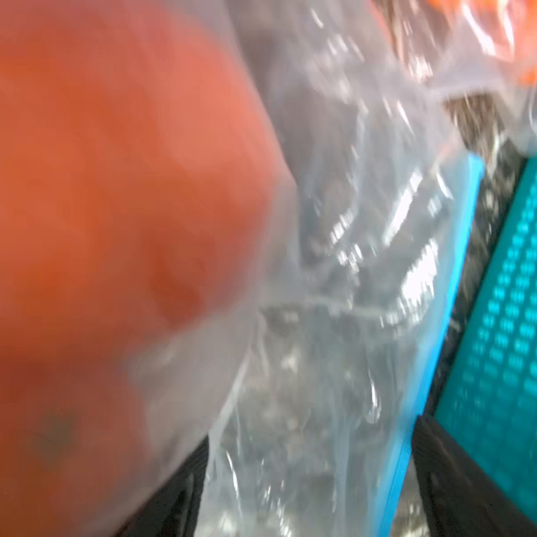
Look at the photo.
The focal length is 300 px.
With respect to the gripper tips, the lateral displacement of the blue zip strip at (x=437, y=325) is 0.10 metres to the right.
Only counting the approach direction, the blue zip strip at (x=437, y=325) is forward of the fingertip plane by 0.12 metres.
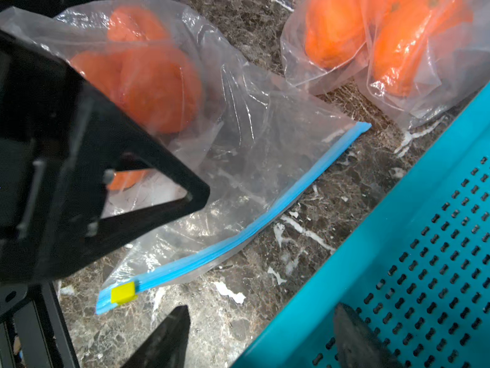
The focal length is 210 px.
With respect to the gripper tips, the lateral displacement of the yellow slider at (x=123, y=292) is 0.09 metres to the left.
Only counting the approach direction, the yellow slider at (x=123, y=292) is forward of the fingertip plane by 0.03 metres.
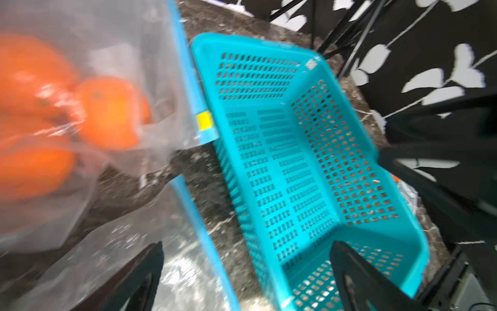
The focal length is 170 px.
With respect to the gripper tips, the lateral displacement of the yellow slider at (x=204, y=121) is 0.03 metres to the left.
Only counting the approach direction, the yellow slider at (x=204, y=121) is forward of the fingertip plane by 0.08 metres.
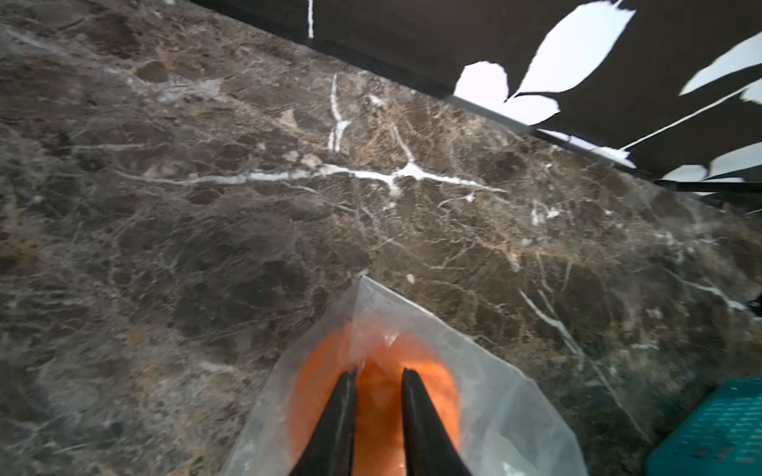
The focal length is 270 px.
With respect to the gripper tips, the lateral displacement of the zip-top bag at (x=515, y=412) is 0.10 metres to the right.
Only counting the approach direction, the zip-top bag at (x=515, y=412) is forward of the fingertip plane by 0.05 metres.
